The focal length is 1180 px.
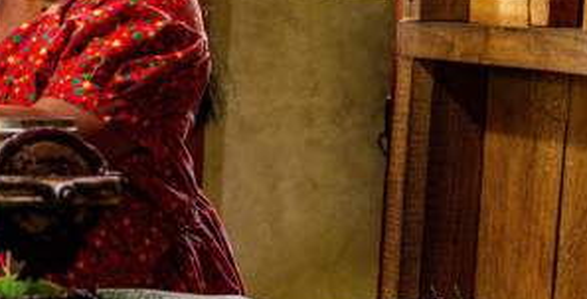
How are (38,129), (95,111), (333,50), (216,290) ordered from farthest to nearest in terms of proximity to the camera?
(333,50)
(216,290)
(95,111)
(38,129)

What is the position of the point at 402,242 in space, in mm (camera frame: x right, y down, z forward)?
(225, 193, 2503)

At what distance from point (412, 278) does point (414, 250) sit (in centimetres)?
6

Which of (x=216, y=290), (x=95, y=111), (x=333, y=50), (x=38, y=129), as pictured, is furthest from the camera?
(x=333, y=50)

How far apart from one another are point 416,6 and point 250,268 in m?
2.15

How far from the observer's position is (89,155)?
1567 mm

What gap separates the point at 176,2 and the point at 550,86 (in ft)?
2.45

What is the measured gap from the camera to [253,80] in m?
4.37

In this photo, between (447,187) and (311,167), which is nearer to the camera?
(447,187)

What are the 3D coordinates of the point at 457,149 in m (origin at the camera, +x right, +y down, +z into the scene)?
(0.34, 0.00, 2.50)

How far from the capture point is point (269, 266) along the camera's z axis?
14.7ft

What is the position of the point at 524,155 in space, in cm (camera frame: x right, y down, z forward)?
(46, 1, 241)

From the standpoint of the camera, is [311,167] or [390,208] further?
[311,167]

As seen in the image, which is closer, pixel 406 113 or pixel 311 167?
pixel 406 113

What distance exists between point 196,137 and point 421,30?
1868 millimetres

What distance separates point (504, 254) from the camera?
97.8 inches

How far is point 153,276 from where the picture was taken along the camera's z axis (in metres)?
2.13

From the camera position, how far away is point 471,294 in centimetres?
259

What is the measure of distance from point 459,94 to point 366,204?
7.30 ft

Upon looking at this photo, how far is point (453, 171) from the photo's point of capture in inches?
98.5

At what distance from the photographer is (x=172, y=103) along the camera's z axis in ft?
6.75

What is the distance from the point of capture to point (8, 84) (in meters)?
2.03

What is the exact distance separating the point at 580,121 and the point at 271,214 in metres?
2.32
